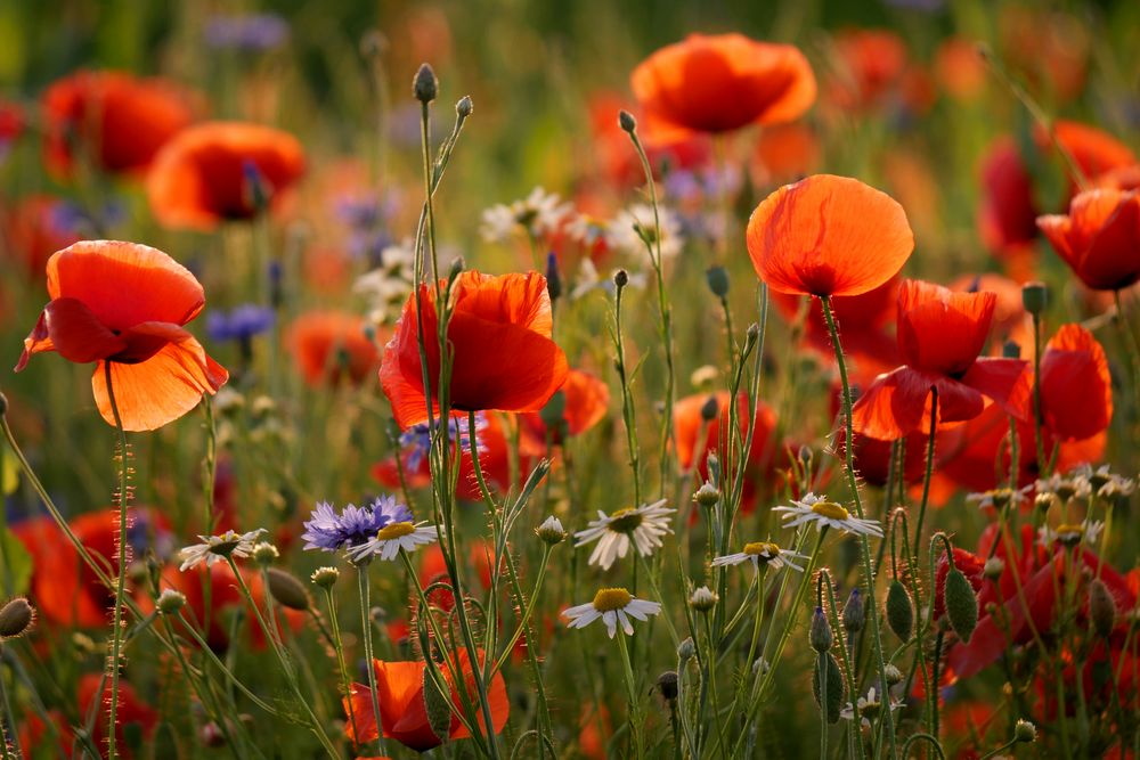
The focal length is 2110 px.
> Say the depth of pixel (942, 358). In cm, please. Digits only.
67.6
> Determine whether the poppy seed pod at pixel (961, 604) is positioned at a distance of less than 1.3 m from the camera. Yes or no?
yes
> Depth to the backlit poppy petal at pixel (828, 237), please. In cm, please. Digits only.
66.1
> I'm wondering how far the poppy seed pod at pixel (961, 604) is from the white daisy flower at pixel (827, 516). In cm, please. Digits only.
5.4
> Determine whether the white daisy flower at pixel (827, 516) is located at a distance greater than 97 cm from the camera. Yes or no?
no
